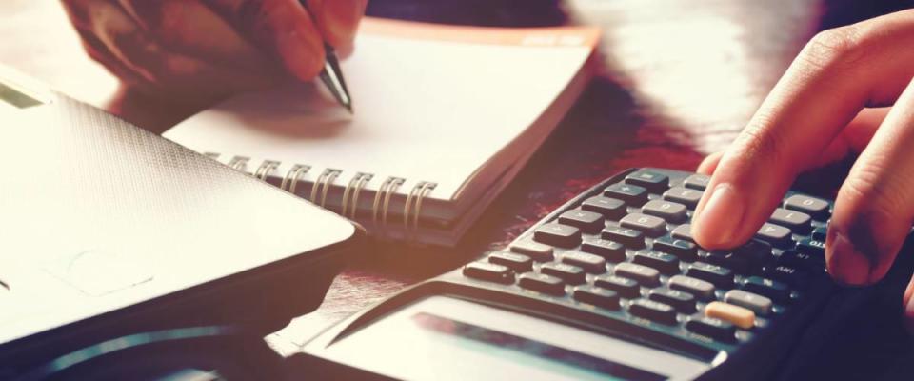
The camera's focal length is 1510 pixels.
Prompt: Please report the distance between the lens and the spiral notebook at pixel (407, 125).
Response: Around 49 cm.

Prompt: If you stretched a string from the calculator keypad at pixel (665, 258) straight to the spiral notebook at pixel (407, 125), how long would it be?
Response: Estimated: 13 cm.

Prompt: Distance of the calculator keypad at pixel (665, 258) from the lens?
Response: 38 cm from the camera.

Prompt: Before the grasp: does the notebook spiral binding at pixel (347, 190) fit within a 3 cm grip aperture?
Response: Yes.

